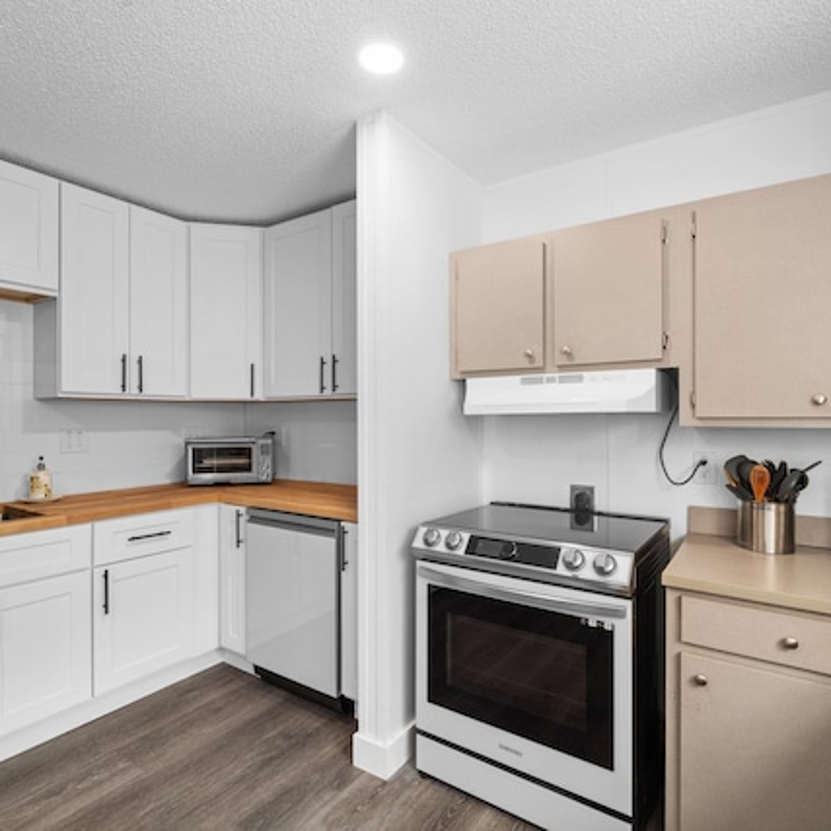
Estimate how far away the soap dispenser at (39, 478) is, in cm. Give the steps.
Endpoints: (40, 455), (40, 500)
Real size: about 22.0 cm
Apparent size = 500 - 455 = 45 px
Focal length: about 560 px
Depth = focal length * real size / apparent size = 560 * 22.0 / 45 = 273.8 cm
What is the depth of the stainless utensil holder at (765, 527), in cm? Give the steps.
Endpoints: (736, 527), (795, 527)
Real size: about 19.7 cm
Apparent size = 795 - 736 = 59 px
Depth = focal length * real size / apparent size = 560 * 19.7 / 59 = 187.0 cm
